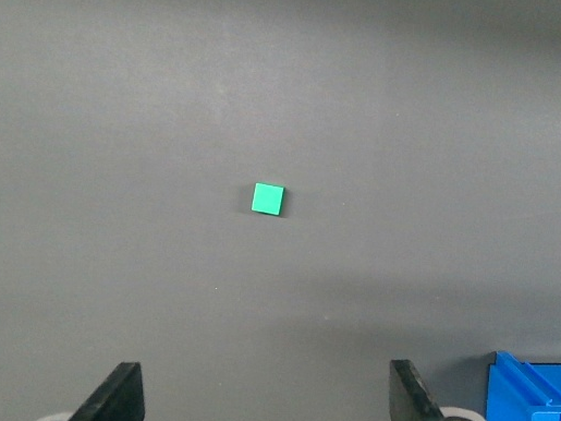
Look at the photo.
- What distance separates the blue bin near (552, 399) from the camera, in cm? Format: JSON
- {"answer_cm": 46.5}
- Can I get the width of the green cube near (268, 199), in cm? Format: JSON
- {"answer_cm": 4.1}
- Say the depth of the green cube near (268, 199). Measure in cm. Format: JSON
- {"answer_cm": 54.8}
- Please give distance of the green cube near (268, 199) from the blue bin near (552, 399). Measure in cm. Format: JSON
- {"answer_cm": 40.2}
